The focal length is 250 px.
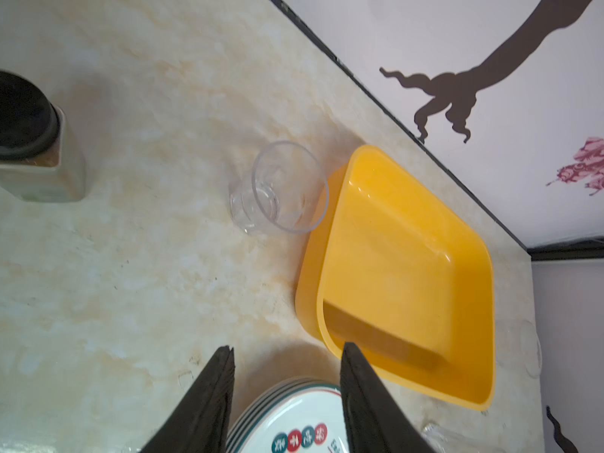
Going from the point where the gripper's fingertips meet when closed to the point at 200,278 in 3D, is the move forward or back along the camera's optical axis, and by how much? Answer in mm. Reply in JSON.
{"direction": "forward", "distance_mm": 162}

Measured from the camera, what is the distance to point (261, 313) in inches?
11.45

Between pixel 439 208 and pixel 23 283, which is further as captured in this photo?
pixel 439 208

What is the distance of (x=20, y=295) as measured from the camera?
181mm

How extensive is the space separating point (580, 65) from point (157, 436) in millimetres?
642

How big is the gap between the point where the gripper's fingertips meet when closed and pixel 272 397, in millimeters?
193

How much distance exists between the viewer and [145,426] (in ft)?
0.707

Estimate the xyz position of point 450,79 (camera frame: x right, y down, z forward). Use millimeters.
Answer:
(265, -249, 468)

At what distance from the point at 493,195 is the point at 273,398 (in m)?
0.718

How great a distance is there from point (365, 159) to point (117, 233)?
29.7 centimetres

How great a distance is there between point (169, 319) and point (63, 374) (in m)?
0.081

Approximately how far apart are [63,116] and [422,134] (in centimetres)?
61.2

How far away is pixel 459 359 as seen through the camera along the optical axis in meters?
0.444

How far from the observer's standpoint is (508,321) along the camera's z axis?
630 mm

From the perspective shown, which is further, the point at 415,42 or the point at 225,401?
the point at 415,42

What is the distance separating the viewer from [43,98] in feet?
0.417

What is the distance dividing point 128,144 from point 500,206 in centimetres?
84.8

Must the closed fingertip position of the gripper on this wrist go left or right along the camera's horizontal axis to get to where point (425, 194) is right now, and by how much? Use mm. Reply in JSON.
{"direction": "right", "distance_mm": 191}

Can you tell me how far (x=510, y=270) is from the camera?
27.06 inches

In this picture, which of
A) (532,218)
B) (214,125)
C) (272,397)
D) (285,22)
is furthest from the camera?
(532,218)

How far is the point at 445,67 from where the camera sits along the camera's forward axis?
1.485 feet

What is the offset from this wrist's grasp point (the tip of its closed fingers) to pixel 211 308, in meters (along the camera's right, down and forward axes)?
(-0.087, 0.032, 0.164)

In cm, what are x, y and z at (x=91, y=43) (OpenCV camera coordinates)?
(-21.1, -17.1, 23.1)

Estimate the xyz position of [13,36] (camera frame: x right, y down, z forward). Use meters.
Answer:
(-0.254, -0.156, 0.197)

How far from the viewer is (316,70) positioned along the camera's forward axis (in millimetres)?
407

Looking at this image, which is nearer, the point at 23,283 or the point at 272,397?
the point at 23,283

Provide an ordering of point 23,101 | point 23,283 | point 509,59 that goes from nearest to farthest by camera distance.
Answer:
point 23,101 → point 23,283 → point 509,59
